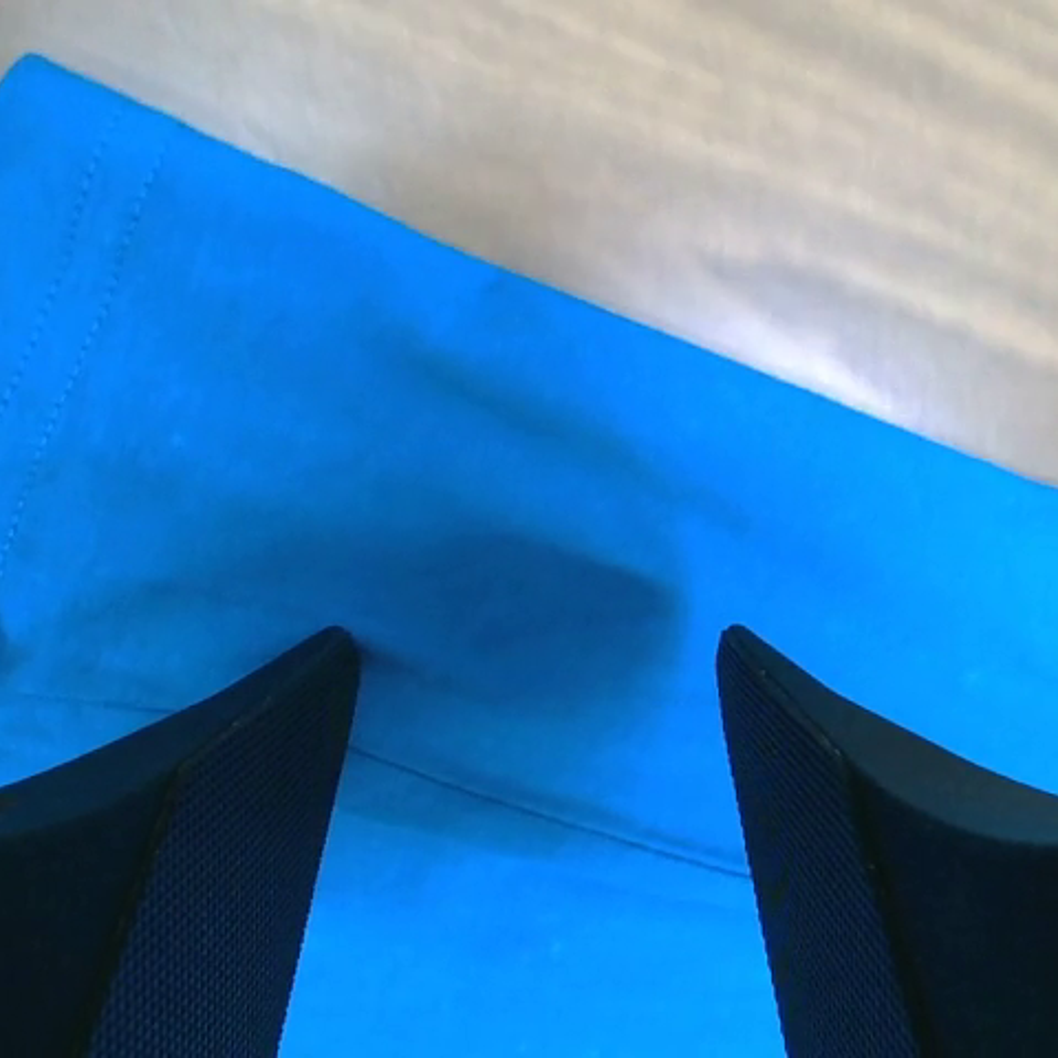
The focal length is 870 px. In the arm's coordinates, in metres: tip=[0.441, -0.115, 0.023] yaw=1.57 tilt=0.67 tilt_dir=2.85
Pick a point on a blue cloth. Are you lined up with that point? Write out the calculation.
Blue cloth: at (214, 417)
Where the gripper would land if lowered vertically: (524, 620)
Error right in the image ~ -0.049 m
Error up in the image ~ 0.039 m
Image right, in the arm's axes = (cos(yaw), sin(yaw)) = (cos(1.57), sin(1.57)) = (0.001, 1.000)
Image up, in the arm's axes = (-sin(yaw), cos(yaw)) = (-1.000, 0.001)
Move = error right * image right + error up * image up = -0.049 * (0.001, 1.000) + 0.039 * (-1.000, 0.001) = (-0.039, -0.049) m
New position = tip + move = (0.441, -0.115) + (-0.039, -0.049) = (0.402, -0.164) m
Length of the move = sqrt((-0.039)**2 + (-0.049)**2) = 0.063 m
Lined up (within 0.02 m)? 0.063 >= 0.02, so no
